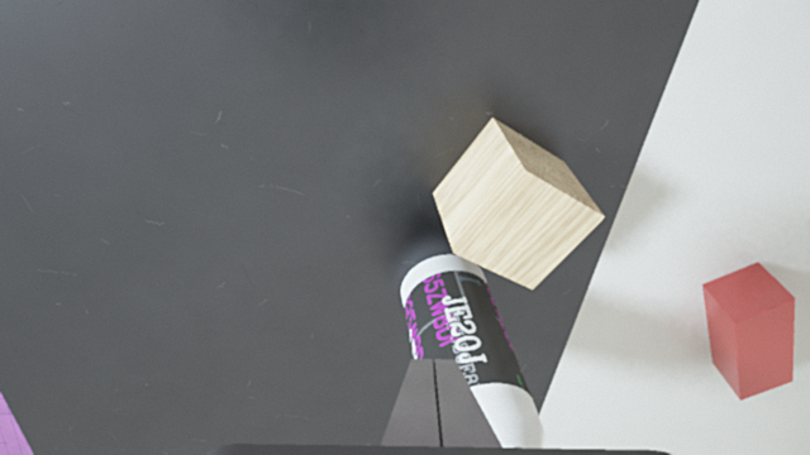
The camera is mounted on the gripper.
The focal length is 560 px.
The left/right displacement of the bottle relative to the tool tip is three centimetres right.
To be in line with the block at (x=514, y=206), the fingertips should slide four centimetres right.
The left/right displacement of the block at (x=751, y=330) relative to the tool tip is twenty-three centimetres right.
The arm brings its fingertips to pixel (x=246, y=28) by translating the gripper eight centimetres left, eleven centimetres up and eleven centimetres forward.
